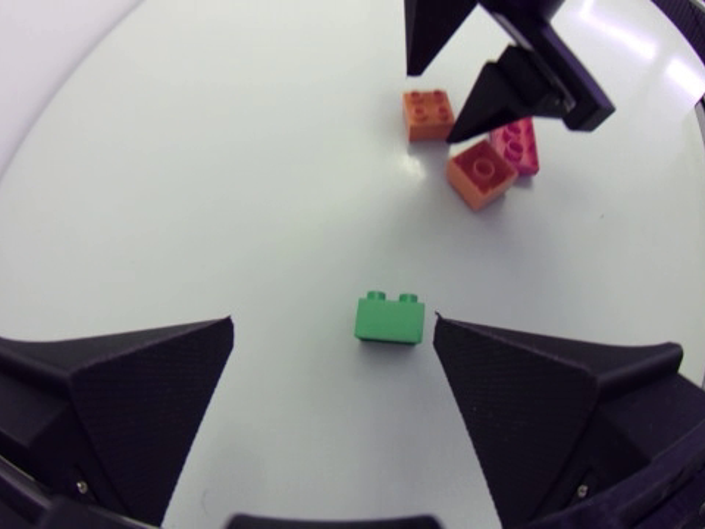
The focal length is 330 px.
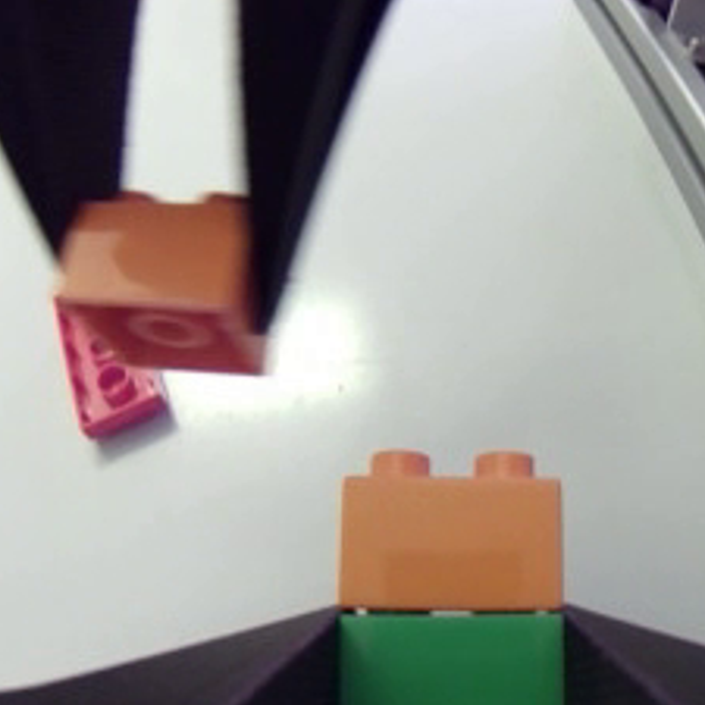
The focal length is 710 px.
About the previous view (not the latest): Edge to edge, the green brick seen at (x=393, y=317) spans 0.02 meters.
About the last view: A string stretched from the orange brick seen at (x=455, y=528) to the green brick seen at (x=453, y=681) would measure 0.02 meters.
